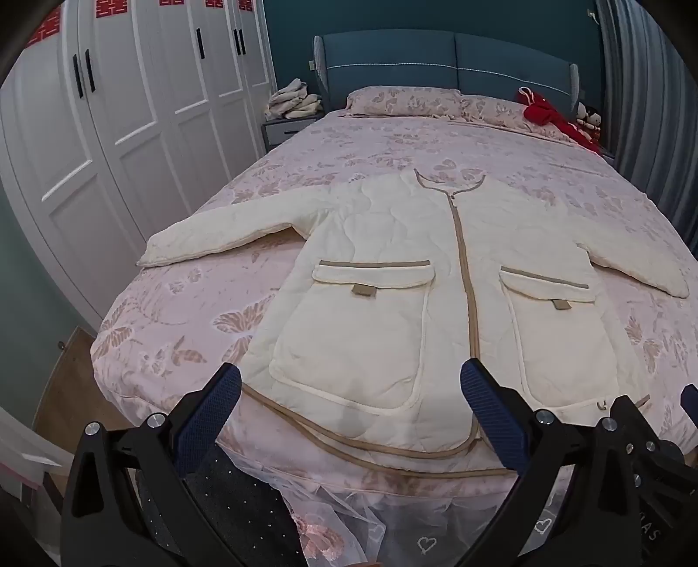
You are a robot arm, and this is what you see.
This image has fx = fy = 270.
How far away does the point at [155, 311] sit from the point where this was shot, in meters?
Somewhere near 0.361 meters.
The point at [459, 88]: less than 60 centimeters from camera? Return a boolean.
false
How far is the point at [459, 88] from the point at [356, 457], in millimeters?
1958 millimeters or so.
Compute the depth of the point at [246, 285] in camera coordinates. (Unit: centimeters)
39.3 centimeters or so.
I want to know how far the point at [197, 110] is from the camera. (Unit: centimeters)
Its depth is about 106.0 centimeters.
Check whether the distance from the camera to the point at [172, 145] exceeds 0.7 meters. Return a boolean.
true
